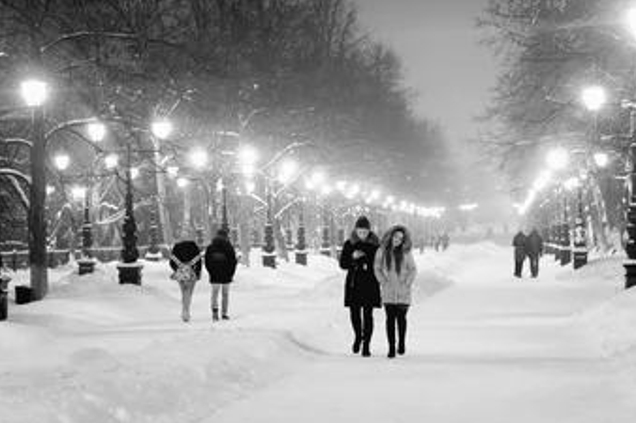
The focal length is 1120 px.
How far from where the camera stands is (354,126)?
59918mm

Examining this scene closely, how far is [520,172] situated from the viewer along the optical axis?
223 feet

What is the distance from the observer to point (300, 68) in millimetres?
49810

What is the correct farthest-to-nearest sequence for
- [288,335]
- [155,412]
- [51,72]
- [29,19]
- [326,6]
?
[326,6]
[51,72]
[29,19]
[288,335]
[155,412]

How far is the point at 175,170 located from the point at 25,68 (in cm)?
1610

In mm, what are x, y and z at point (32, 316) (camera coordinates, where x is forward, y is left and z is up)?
(21385, 5377, -1984)

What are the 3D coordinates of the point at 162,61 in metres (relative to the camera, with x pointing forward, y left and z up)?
(38.19, 5.29, 5.13)

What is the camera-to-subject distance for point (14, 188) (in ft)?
138

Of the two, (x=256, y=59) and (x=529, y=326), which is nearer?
(x=529, y=326)

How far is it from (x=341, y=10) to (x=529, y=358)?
46.0 meters

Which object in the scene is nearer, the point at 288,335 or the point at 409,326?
the point at 288,335

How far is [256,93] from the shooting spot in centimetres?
4569

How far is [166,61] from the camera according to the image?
37.8m

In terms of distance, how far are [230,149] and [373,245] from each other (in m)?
32.6

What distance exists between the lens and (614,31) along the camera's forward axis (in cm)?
2888

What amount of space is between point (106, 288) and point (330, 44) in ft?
113

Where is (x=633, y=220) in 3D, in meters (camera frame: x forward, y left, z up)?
(27.28, -7.73, -0.23)

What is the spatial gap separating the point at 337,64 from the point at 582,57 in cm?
2770

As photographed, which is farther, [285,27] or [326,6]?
[326,6]

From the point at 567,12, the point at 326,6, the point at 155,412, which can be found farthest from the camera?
the point at 326,6

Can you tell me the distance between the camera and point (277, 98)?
46730mm

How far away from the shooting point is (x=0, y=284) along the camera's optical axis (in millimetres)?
20690

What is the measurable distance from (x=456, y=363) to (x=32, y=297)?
13496 millimetres
